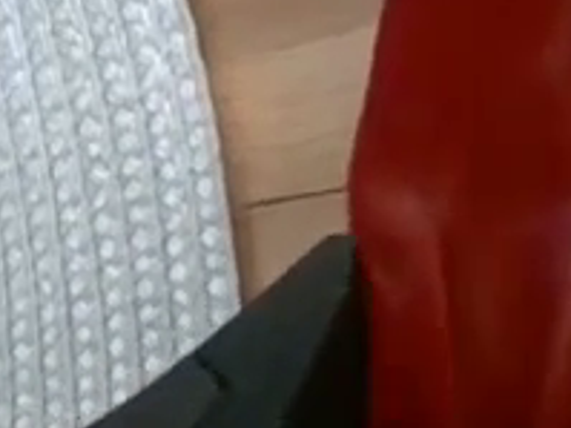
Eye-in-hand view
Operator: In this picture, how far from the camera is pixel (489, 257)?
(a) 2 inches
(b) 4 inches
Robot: (b)
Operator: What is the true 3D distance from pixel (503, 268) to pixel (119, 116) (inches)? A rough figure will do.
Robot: 3 inches
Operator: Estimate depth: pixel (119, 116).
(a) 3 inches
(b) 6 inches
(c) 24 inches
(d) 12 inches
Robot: (b)
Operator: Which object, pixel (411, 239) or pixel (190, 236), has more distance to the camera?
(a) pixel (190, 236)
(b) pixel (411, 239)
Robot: (a)
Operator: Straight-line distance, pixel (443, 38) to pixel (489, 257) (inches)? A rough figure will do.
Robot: 1 inch
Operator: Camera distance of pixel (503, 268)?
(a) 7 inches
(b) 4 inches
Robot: (b)
